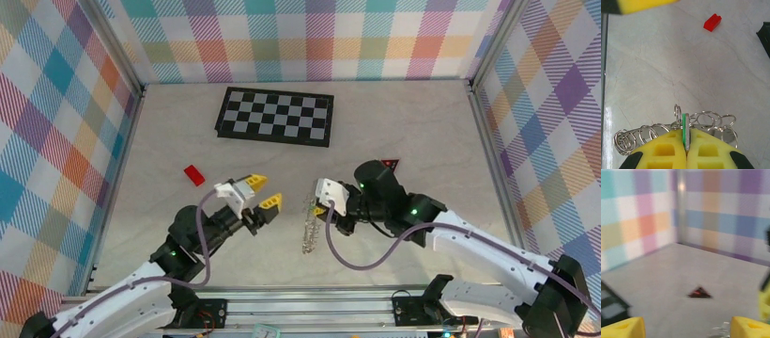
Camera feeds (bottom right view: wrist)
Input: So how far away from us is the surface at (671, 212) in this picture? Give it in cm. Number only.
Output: 91.6
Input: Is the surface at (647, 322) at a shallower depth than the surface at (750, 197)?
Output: Yes.
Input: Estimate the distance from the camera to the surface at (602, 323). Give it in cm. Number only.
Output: 37.9
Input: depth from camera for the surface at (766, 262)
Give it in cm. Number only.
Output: 76.1
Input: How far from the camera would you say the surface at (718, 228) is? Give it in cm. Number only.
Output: 85.6
